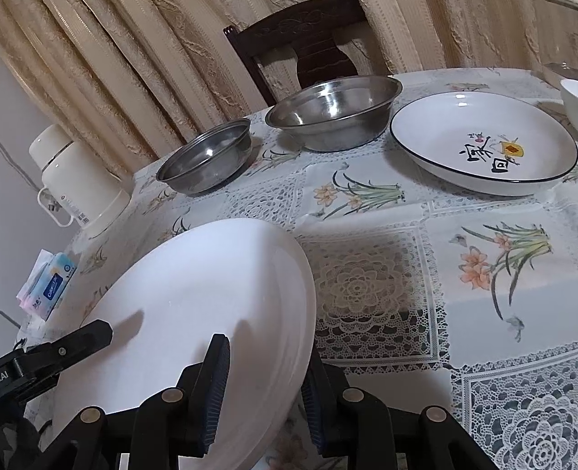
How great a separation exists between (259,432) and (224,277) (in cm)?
11.3

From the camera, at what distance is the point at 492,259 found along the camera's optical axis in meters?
0.139

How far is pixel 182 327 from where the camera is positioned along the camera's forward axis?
0.175 m

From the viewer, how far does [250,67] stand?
681mm

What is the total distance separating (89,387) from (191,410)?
15.4cm

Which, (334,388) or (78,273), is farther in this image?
(78,273)

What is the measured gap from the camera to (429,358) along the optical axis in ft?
0.387

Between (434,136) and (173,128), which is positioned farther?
(173,128)

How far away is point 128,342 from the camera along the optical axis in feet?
0.583

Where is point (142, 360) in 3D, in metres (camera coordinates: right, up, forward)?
(-0.105, -0.088, 0.166)

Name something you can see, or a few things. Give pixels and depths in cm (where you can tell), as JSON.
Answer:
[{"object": "black-rimmed patterned plate", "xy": [480, 141], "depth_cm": 21.3}, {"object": "glass jug", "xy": [571, 36]}]

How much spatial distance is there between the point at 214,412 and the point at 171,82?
33.82 inches

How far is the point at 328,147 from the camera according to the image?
0.940ft

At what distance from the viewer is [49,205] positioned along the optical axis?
1.294ft

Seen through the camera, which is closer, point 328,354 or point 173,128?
point 328,354

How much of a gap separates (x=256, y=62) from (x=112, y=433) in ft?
2.736

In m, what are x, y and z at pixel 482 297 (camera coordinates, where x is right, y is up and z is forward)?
(0.109, -0.031, 0.127)

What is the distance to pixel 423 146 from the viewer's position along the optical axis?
23.4cm
